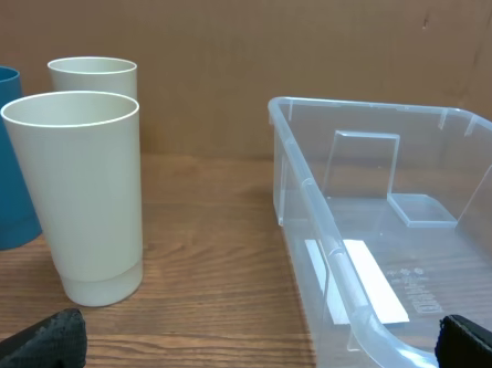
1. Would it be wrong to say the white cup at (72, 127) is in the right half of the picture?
yes
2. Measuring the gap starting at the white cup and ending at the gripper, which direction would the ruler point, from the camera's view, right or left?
right
